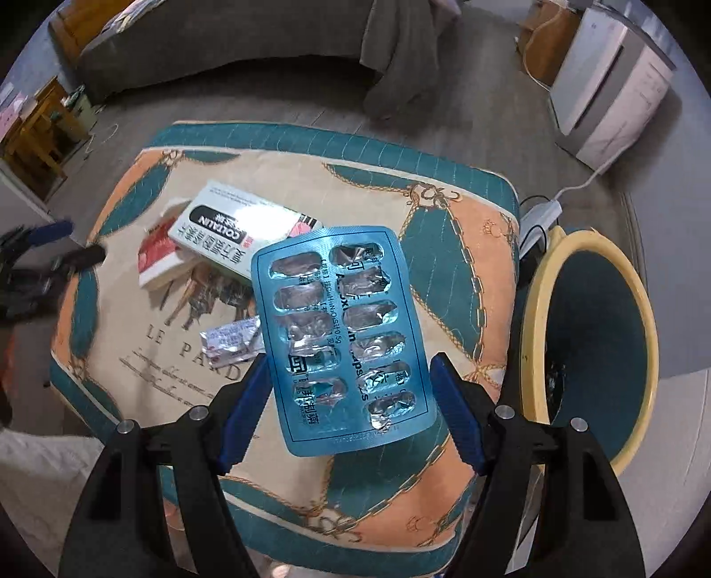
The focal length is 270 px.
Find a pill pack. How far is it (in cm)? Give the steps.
Location: (341, 336)
Opposite edges: (267, 354), (418, 323)
Size in pixels = sqrt((418 - 267)**2 + (354 - 323)**2) = 154 px
Physical size ~ 6.5 cm
Depth = focal length * physical size / size in pixels = 270 * 6.5 / 154 = 11.4 cm
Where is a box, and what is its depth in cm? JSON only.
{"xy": [228, 223], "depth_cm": 21.1}
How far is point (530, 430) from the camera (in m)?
0.062
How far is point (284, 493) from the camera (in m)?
0.162
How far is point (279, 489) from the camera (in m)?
0.164
